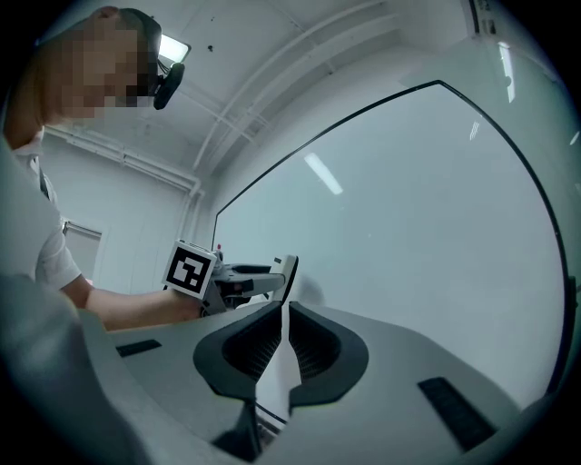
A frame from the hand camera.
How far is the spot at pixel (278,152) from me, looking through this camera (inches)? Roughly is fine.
48 in from the camera.

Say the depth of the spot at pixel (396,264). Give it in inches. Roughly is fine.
8 in or so.

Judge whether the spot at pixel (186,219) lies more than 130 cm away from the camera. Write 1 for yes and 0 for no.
1

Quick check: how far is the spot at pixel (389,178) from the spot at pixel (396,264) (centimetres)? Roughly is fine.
Roughly 17 cm.

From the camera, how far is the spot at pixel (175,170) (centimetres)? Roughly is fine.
Estimated at 157 cm.

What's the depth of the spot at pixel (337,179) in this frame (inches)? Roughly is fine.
Estimated at 12 in.

